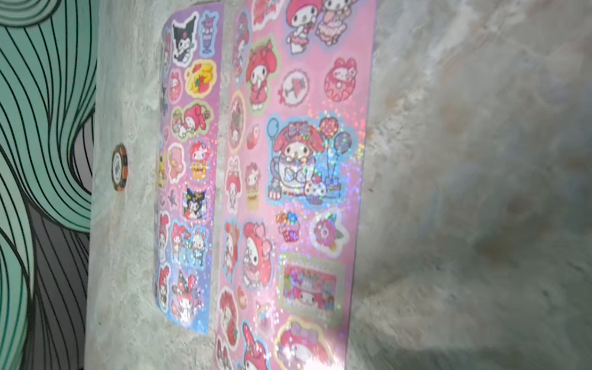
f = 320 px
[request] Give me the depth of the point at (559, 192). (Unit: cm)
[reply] The distance between the lens and the point at (559, 192) is 6.5cm.
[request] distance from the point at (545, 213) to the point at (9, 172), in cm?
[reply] Straight-line distance, the point at (545, 213) to the point at (9, 172): 50.8cm.
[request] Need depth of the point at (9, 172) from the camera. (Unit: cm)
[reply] The estimated depth of the point at (9, 172) from the camera is 38.9cm.
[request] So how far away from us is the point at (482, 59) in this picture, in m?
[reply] Measured from the camera, the point at (482, 59) is 0.078m away.
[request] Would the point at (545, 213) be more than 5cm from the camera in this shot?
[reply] yes
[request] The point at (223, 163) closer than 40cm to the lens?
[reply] yes
